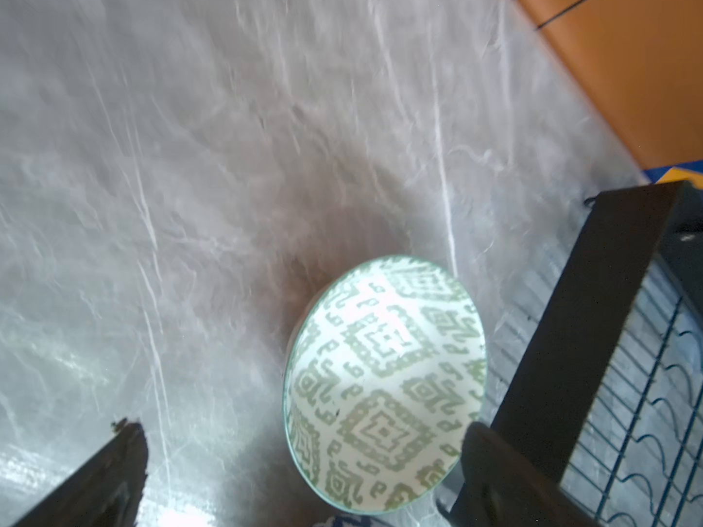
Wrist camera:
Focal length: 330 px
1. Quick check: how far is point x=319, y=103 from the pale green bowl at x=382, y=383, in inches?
I get 6.7 in.
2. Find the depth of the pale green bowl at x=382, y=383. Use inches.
About 8.6 in from the camera.
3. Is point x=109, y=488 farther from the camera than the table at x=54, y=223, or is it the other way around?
The table at x=54, y=223, I'd say.
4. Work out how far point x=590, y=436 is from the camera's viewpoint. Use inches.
The camera is 13.4 in from point x=590, y=436.
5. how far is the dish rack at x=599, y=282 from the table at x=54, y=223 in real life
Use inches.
approx 13.6 in
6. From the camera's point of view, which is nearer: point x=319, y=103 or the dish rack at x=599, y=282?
Point x=319, y=103, I think.
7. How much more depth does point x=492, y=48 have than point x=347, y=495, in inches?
That's about 4.1 in.
